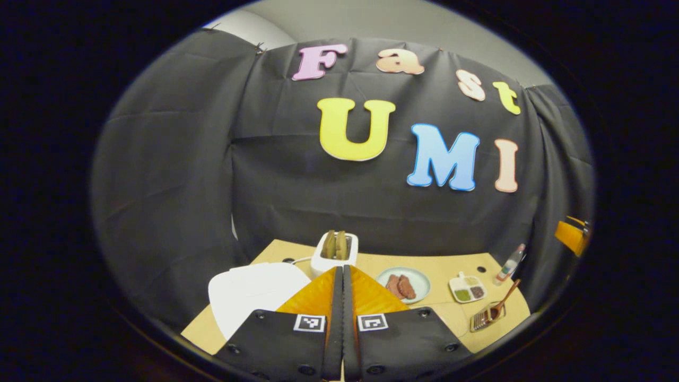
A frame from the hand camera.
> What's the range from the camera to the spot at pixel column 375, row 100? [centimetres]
66.0 centimetres
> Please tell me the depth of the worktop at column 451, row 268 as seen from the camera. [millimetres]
600 millimetres
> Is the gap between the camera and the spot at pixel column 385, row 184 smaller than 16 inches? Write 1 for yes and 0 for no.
0
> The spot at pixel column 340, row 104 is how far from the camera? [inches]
27.1 inches
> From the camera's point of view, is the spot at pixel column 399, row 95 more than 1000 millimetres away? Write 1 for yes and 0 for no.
0
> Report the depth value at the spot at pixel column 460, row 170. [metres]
0.652 metres
